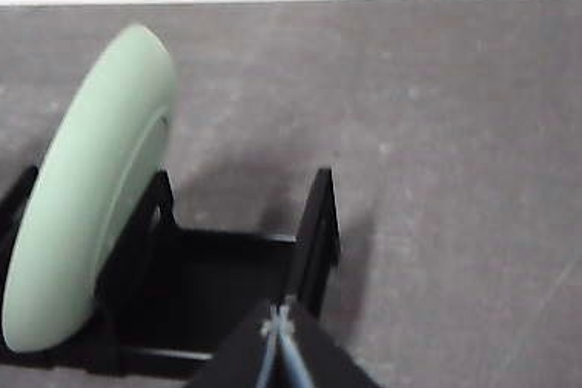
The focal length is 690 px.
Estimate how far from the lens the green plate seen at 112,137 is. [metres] The distance from the camera to the green plate seen at 112,137 is 0.328 m.
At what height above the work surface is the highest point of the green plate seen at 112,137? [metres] Measured up from the work surface, the highest point of the green plate seen at 112,137 is at 0.192 m.
